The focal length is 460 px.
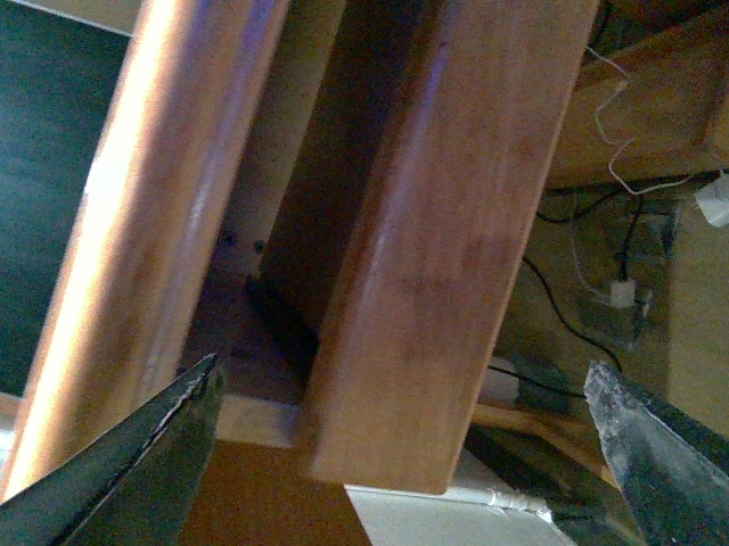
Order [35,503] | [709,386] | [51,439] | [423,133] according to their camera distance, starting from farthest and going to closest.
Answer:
[709,386] > [423,133] > [51,439] > [35,503]

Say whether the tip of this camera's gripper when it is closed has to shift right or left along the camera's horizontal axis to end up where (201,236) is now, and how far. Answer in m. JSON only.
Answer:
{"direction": "left", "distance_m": 0.046}

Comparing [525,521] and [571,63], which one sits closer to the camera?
[571,63]

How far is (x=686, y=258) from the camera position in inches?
30.01

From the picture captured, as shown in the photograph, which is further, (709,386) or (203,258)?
(709,386)

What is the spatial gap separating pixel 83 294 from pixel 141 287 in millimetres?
11

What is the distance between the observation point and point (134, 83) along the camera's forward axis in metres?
0.093

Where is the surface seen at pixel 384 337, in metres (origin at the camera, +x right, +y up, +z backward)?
(0.006, -0.016, -0.129)

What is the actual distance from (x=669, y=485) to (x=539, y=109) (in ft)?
0.333

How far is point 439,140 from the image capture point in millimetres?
125

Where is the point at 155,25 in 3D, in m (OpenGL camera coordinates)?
(-0.043, 0.052, -0.092)

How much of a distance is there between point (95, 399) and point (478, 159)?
11.2 centimetres

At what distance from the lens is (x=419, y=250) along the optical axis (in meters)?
0.128

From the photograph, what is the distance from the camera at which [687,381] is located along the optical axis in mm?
708

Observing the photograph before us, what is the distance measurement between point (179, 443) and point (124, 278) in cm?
3.6

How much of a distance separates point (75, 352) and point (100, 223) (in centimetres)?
2.6

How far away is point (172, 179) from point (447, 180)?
0.071 meters

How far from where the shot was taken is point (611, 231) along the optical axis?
0.927 m

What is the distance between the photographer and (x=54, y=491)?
62 mm

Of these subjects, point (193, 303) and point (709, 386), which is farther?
point (709, 386)

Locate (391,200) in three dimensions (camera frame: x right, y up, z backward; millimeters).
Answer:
(7, 21, -124)

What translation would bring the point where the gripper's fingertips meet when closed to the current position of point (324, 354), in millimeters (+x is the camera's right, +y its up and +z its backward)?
(-20, 0, -29)

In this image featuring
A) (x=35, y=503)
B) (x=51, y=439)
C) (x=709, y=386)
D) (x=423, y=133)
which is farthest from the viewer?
(x=709, y=386)

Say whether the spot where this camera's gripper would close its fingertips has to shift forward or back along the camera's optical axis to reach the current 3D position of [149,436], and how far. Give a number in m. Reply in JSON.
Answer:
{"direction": "back", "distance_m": 0.029}

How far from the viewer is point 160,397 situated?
83mm

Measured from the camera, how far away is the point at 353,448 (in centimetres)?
13.0

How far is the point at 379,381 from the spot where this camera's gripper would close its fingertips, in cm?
3.0
